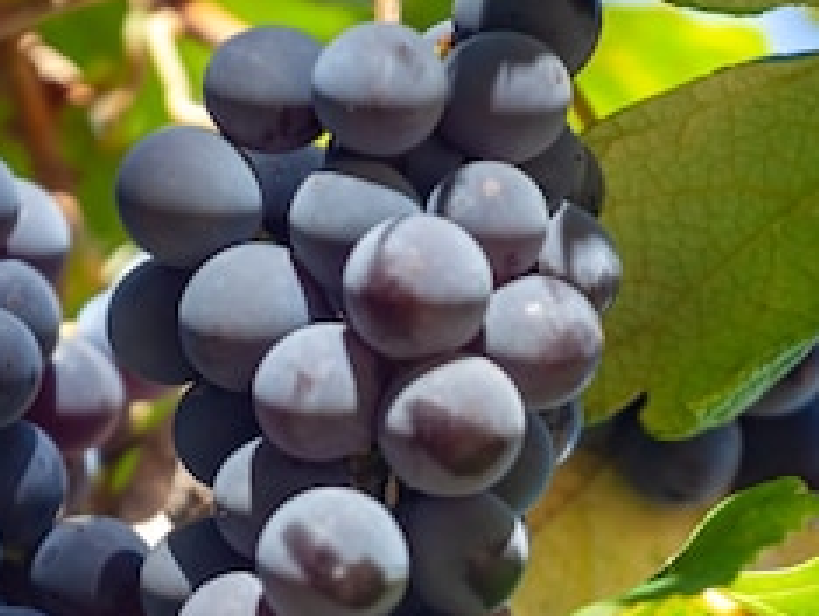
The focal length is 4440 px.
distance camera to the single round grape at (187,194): 0.56 m
